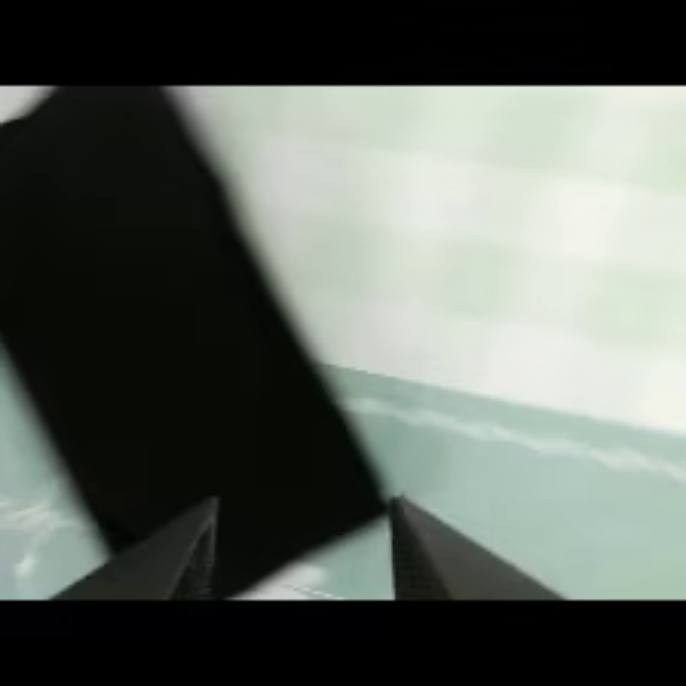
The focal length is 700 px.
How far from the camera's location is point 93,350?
17.61 inches

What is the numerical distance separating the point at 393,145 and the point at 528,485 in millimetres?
197

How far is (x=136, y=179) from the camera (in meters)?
0.426

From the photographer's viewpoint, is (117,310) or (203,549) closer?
(203,549)

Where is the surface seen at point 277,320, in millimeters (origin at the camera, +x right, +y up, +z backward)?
(-12, 36, -411)

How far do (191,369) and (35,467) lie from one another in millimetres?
137

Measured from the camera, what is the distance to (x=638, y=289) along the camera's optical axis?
1.138 ft

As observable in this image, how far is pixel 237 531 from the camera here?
0.435 metres

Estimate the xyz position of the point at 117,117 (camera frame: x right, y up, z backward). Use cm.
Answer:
(-10.9, 15.9, -42.5)

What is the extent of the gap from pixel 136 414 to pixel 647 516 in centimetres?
29.8

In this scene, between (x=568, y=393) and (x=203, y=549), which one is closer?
(x=203, y=549)

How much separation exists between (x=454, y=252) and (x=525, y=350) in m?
0.064

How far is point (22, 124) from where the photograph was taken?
44.4cm

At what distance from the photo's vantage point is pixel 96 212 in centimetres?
43.6

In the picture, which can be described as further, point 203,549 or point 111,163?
point 111,163

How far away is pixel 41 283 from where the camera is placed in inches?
17.72

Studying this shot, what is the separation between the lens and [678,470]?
1.165 feet

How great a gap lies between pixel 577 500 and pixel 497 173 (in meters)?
0.177

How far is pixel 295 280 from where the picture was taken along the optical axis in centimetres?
40.5

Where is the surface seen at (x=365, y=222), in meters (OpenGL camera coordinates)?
(0.038, 0.088, -0.387)

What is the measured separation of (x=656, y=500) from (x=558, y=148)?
0.607ft
